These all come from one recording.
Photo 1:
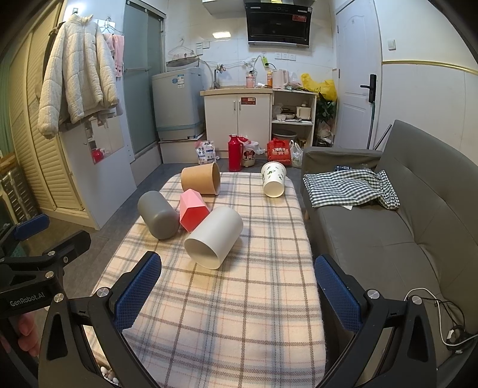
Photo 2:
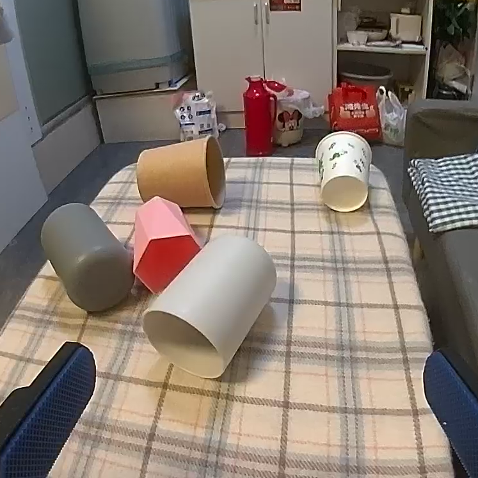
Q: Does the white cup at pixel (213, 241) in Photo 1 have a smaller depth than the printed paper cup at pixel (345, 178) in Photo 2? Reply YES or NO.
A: YES
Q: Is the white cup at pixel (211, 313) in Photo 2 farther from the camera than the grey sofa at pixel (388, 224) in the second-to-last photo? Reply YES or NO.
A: NO
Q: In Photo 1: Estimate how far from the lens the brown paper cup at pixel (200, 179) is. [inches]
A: 17.7
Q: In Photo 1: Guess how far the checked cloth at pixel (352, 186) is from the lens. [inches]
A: 32.4
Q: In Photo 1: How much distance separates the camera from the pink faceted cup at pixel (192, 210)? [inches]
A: 13.8
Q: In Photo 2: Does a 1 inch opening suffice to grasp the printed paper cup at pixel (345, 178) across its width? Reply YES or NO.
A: NO
